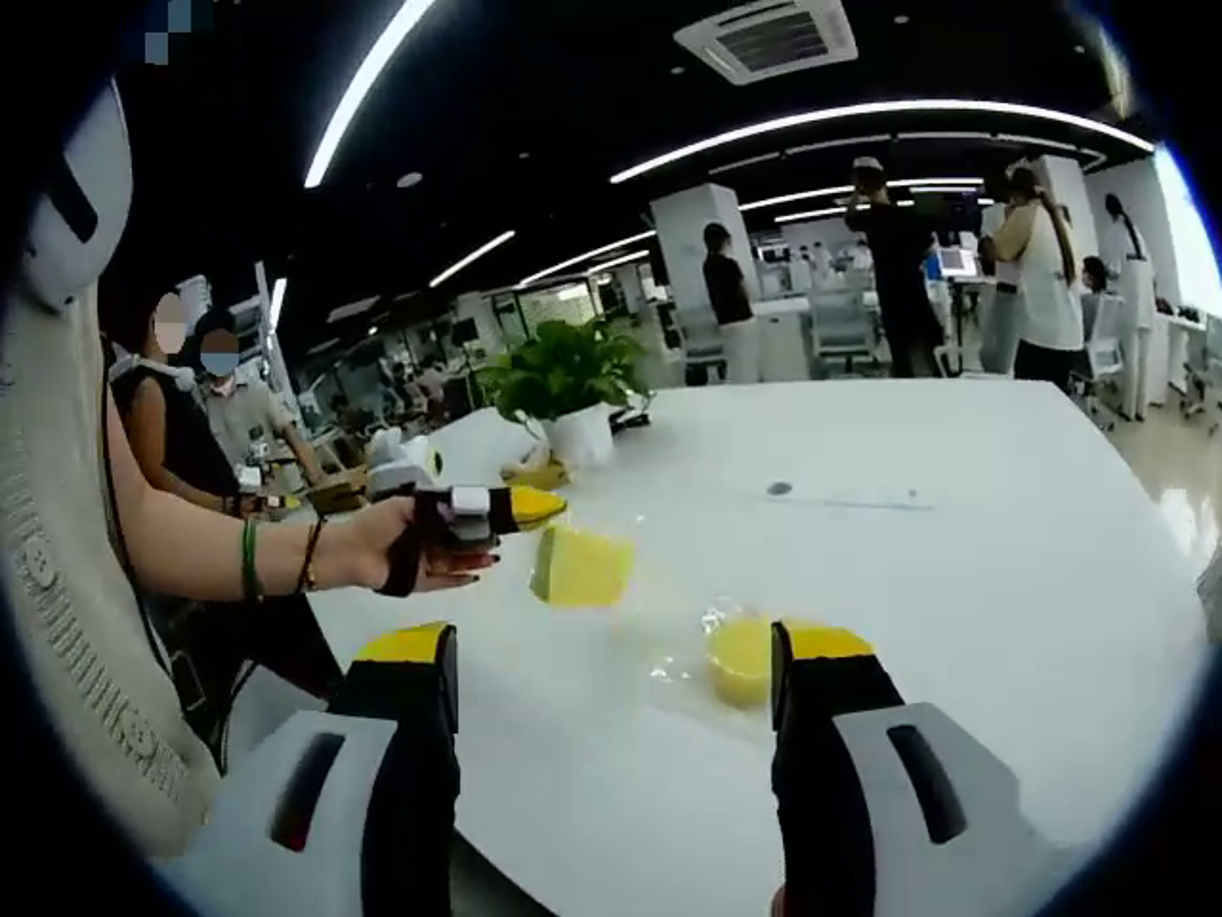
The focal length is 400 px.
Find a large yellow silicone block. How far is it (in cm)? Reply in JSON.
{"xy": [583, 568], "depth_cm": 33.4}
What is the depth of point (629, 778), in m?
0.246
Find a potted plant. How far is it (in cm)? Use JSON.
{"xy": [562, 381], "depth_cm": 74.6}
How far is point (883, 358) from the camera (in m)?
2.625
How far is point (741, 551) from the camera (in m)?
0.489
